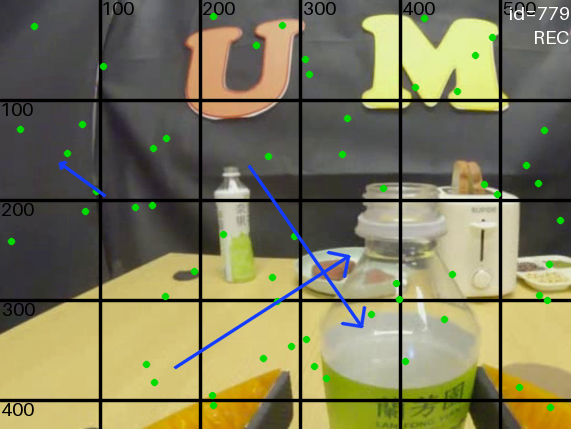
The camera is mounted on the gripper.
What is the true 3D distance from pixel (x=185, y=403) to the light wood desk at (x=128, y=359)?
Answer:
Somewhere around 10.9 cm.
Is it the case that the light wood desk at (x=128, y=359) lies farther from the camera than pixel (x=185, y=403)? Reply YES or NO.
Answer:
YES
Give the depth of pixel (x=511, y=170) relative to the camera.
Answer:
About 67.8 cm.
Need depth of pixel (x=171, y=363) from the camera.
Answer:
I'd say 33.0 cm.
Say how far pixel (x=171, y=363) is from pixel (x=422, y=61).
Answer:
80.7 cm
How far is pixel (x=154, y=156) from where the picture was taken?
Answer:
I'd say 84.7 cm.
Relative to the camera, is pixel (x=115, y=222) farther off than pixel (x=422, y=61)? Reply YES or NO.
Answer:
YES
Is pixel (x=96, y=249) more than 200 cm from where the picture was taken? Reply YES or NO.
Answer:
NO
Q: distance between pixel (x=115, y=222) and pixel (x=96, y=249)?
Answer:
~9.6 cm
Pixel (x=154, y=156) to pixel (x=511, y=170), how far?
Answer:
Approximately 83.2 cm.
